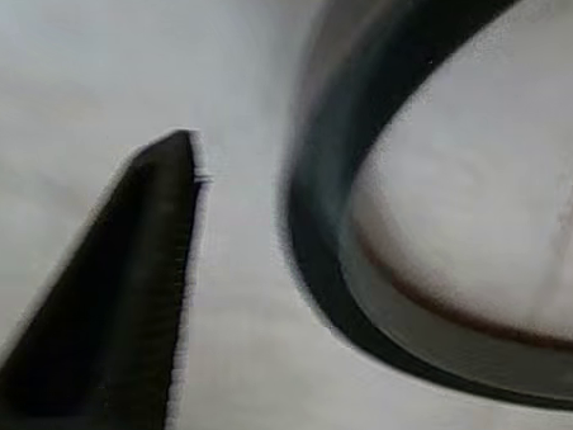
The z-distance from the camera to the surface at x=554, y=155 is 168 mm.
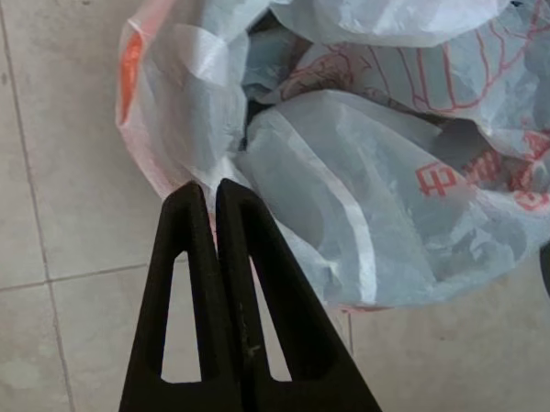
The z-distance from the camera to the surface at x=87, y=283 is 562 mm.
